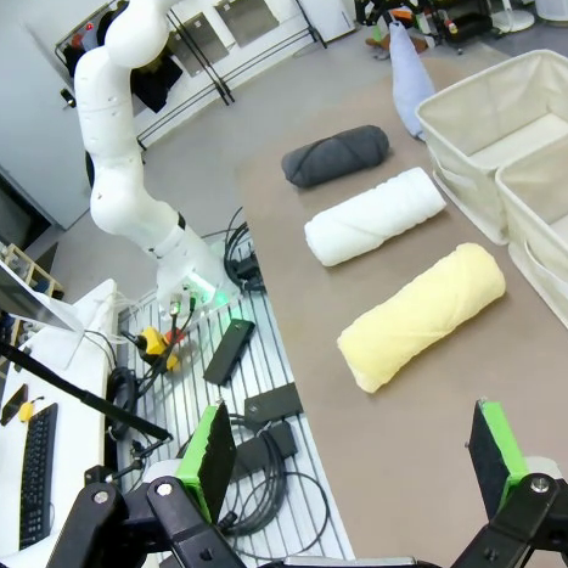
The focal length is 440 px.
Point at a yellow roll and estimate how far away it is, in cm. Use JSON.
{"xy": [451, 292], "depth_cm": 51.4}
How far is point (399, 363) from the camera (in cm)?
53.1
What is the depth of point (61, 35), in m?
2.815
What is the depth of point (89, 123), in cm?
66.2
